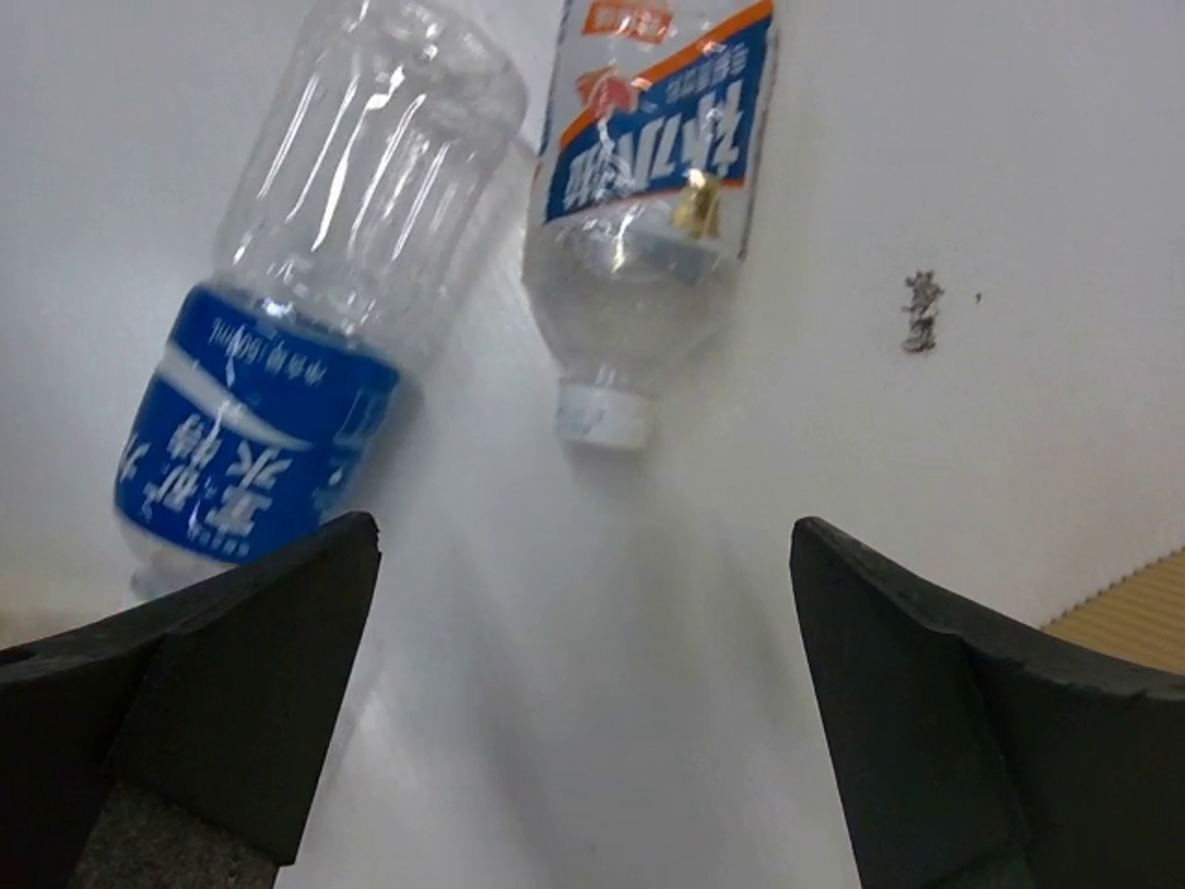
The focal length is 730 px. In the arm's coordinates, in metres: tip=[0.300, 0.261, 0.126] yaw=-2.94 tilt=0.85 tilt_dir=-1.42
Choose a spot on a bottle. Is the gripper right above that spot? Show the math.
Bottle: pixel (397, 112)
Spot straight below the gripper: (575, 485)
Gap right in the picture ≈ -0.062 m
Gap up in the picture ≈ 0.129 m
Picture right, in the arm's axes = (cos(yaw), sin(yaw)) = (cos(-2.94), sin(-2.94)) = (-0.980, -0.200)
Picture up, in the arm's axes = (-sin(yaw), cos(yaw)) = (0.200, -0.980)
Move = gap right × picture right + gap up × picture up = -0.062 × (-0.980, -0.200) + 0.129 × (0.200, -0.980) = (0.087, -0.114) m
Goal = tip + move = (0.300, 0.261) + (0.087, -0.114) = (0.387, 0.147) m
Length of the move = √(0.087² + (-0.114)²) = 0.143 m
Lined up (within 0.02 m)? 0.143 ≥ 0.02, so no
